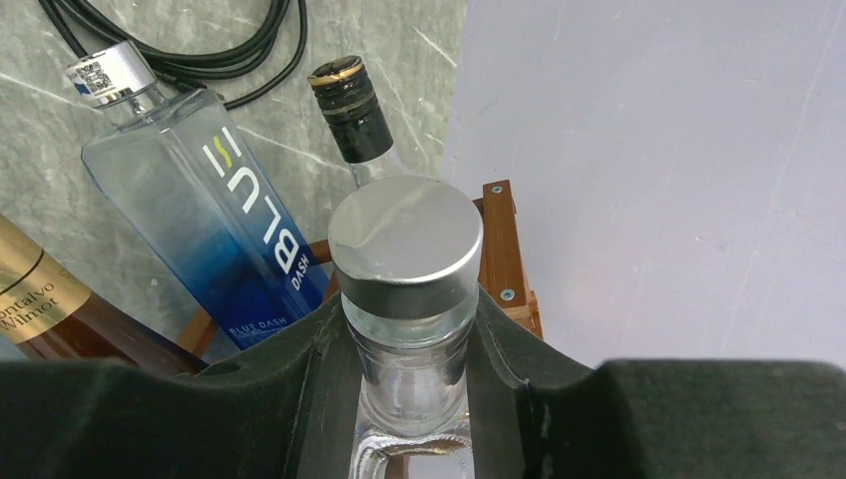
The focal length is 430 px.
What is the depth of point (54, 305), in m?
0.163
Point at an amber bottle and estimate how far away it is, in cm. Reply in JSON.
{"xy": [63, 323], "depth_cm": 16.6}
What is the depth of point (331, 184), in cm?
39.4
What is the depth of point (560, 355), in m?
0.082
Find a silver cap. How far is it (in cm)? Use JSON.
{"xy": [406, 222], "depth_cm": 9.8}
